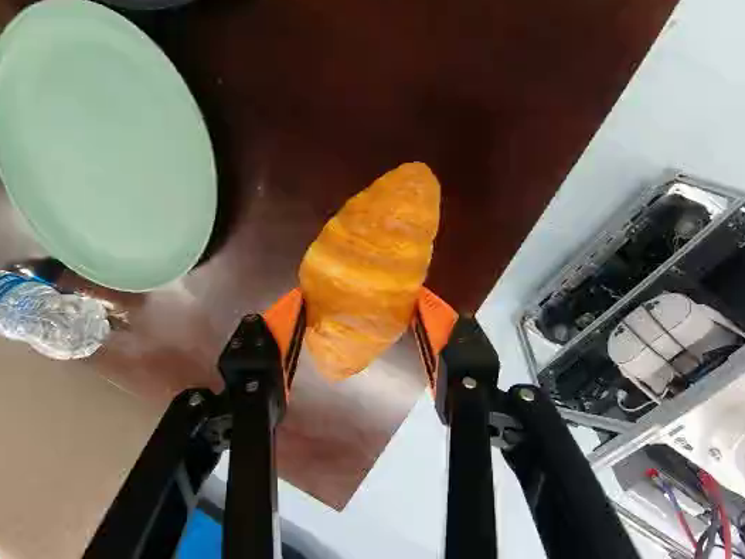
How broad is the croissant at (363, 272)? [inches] 2.3 inches or so.
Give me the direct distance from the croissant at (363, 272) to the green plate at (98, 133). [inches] ~11.7 inches
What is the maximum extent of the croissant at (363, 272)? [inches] I'd guess 4.9 inches.
